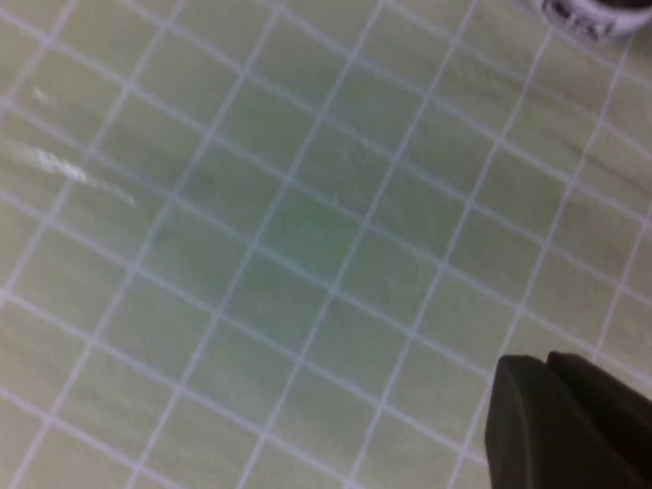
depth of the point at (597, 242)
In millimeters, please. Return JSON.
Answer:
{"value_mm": 352}
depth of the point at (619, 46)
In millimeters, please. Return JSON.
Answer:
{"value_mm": 380}
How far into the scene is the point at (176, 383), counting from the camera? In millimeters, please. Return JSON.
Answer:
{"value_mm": 301}
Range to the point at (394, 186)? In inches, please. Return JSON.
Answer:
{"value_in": 13.4}
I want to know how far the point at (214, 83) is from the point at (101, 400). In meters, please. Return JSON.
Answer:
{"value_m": 0.174}
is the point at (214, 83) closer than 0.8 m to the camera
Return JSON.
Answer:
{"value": true}
